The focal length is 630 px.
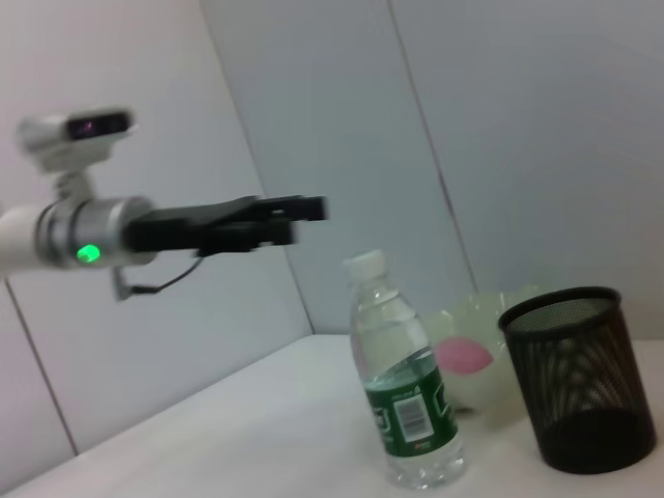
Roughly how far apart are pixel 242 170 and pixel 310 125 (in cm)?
18.0

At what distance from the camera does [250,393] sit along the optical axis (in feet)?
2.784

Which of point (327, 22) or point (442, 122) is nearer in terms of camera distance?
point (442, 122)

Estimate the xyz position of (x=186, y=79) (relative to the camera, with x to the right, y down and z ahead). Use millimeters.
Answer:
(-232, -260, 961)

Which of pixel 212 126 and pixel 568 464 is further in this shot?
pixel 212 126

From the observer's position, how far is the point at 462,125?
26.47 inches

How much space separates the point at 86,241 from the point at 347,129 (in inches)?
15.93

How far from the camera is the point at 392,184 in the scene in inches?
30.89

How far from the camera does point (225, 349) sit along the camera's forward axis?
0.973 metres

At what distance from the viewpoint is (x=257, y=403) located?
79.9 cm

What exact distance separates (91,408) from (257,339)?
0.262 metres

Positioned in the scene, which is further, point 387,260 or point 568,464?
point 387,260

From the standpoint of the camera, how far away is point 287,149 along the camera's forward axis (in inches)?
36.84

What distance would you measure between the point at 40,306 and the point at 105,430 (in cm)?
18.9

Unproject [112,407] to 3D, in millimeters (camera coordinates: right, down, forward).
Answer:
(-311, 216, 872)

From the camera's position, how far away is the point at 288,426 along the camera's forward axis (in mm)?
684

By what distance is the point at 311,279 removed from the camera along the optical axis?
1008 mm

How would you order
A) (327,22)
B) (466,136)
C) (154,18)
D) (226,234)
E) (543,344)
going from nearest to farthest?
(543,344) → (226,234) → (466,136) → (327,22) → (154,18)

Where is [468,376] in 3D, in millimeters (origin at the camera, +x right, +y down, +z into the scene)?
(106, 103, 515)

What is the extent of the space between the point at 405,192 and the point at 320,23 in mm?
239

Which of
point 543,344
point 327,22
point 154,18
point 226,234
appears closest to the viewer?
point 543,344

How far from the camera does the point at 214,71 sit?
0.989 m

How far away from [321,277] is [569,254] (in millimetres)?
443
